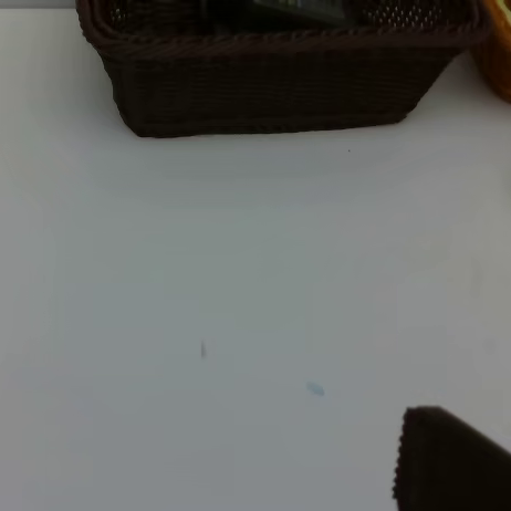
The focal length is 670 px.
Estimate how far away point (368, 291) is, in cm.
46.3
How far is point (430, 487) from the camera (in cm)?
11.0
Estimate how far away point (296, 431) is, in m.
0.40
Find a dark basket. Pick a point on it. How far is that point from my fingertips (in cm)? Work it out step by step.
Where the fingertips would meet: pixel (187, 433), depth ≈ 12.4 cm
Dark basket: pixel (274, 79), depth ≈ 49.1 cm
Ahead = object depth − fingertip depth = 49.1 − 12.4 = 36.7 cm
Right of the fingertips ≈ 7.3 cm
Down from the fingertips ≈ -16.9 cm
Straight-line distance = √(ahead² + right² + down²) = √(36.7² + 7.3² + (-16.9)²) = 41.1 cm
